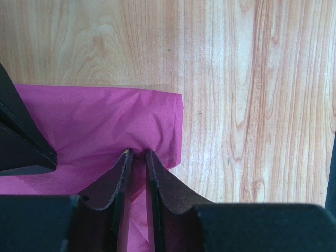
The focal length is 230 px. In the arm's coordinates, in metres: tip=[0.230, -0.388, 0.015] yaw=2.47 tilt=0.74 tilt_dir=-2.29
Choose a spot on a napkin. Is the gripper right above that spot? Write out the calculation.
Napkin: pixel (102, 115)
Going straight down, the gripper lands at: (139, 154)
Gap right in the picture ≈ -0.024 m
Gap up in the picture ≈ 0.027 m
Picture right, in the arm's axes = (cos(yaw), sin(yaw)) = (cos(2.47), sin(2.47)) = (-0.783, 0.622)
Picture up, in the arm's axes = (-sin(yaw), cos(yaw)) = (-0.622, -0.783)
Move = gap right × picture right + gap up × picture up = -0.024 × (-0.783, 0.622) + 0.027 × (-0.622, -0.783) = (0.002, -0.036) m
Goal = tip + move = (0.230, -0.388) + (0.002, -0.036) = (0.232, -0.424) m
Length of the move = √(0.002² + (-0.036)²) = 0.036 m
Lined up (within 0.02 m)? 0.036 ≥ 0.02, so no
